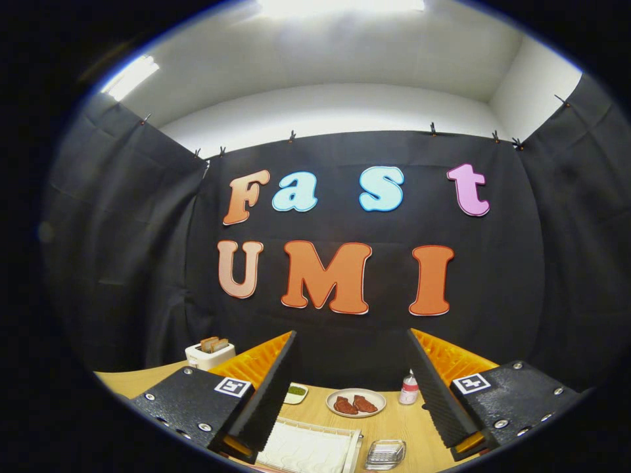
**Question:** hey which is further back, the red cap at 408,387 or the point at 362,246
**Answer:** point at 362,246

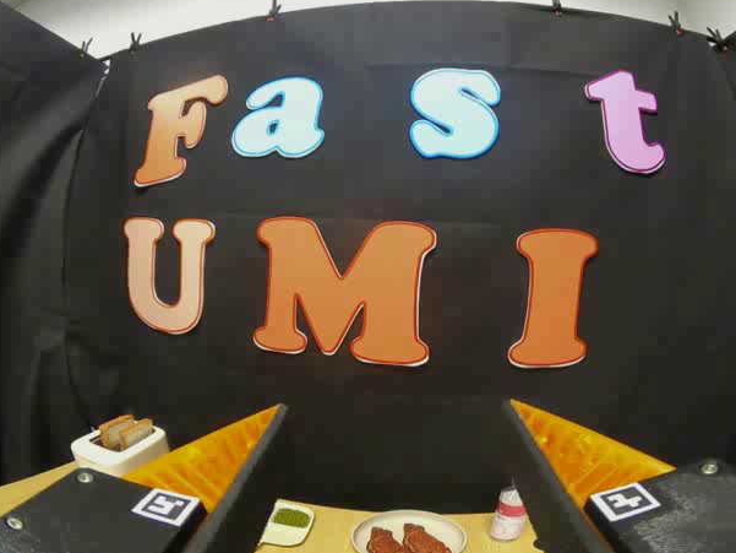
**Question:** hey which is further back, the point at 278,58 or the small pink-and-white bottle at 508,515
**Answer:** point at 278,58

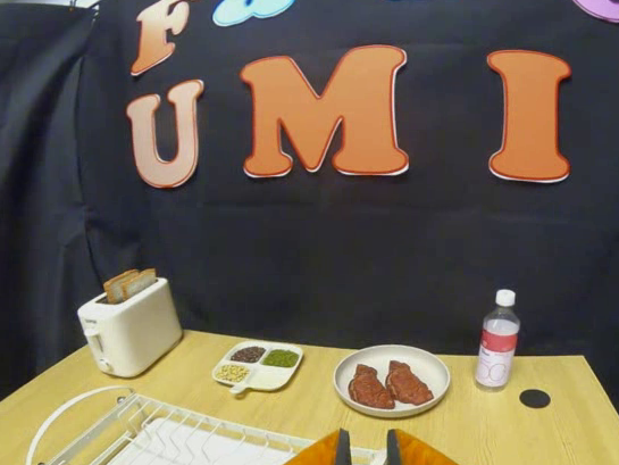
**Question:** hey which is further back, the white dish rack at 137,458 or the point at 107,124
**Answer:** point at 107,124

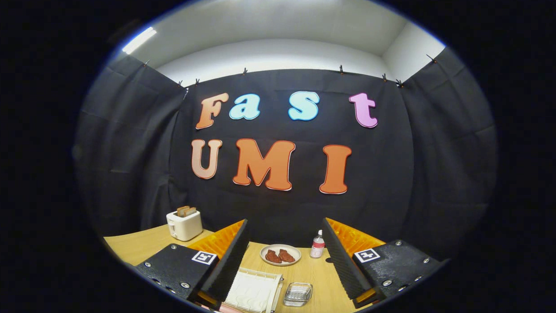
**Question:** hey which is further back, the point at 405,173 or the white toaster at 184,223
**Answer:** point at 405,173

